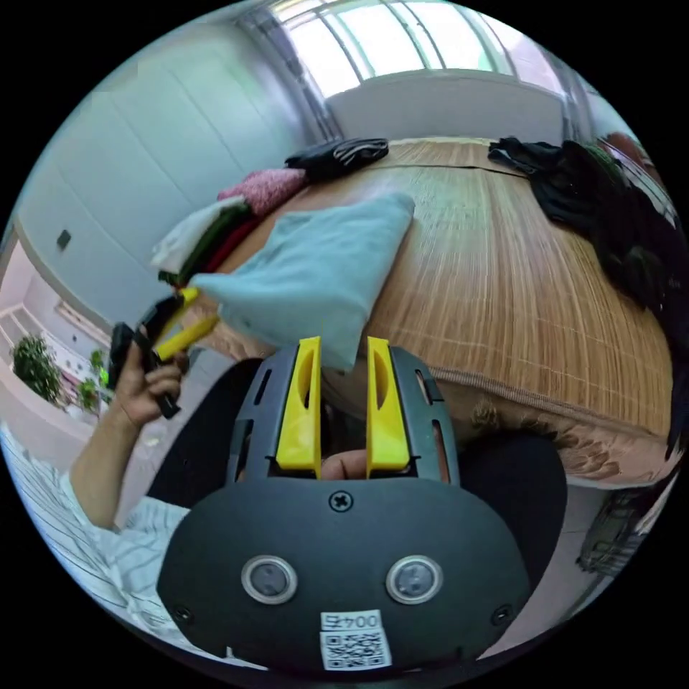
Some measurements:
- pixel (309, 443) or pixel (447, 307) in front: pixel (309, 443)
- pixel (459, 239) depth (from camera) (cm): 26
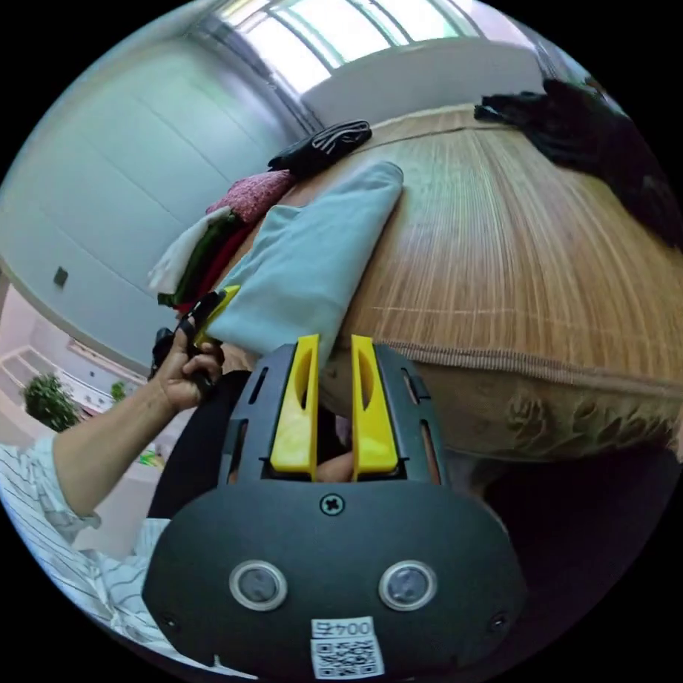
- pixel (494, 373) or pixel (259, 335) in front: pixel (494, 373)
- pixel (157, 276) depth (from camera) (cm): 53
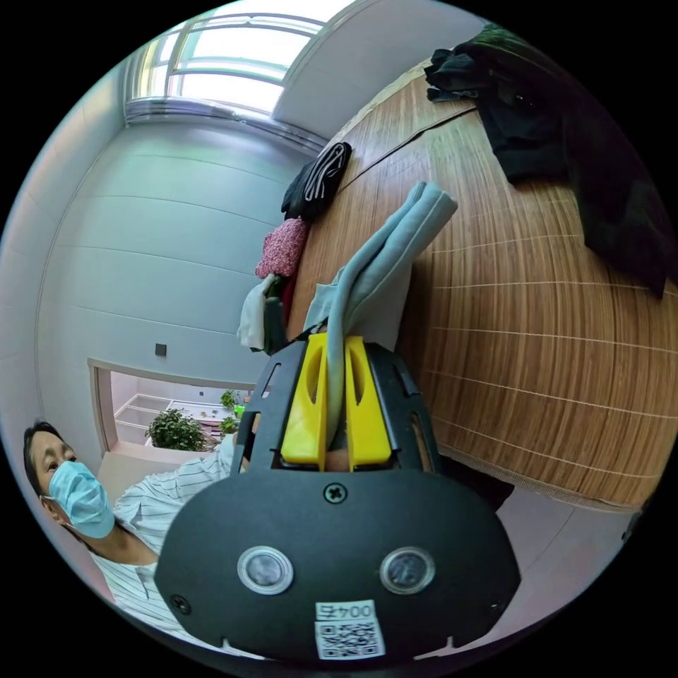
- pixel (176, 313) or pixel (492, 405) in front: pixel (492, 405)
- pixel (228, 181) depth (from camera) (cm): 129
